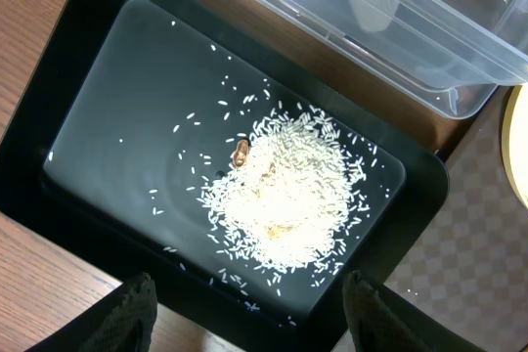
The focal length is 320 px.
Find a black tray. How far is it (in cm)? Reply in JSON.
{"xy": [82, 203], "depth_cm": 25.5}
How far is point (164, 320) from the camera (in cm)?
27.1
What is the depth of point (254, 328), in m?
0.256
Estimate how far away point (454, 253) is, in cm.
25.4
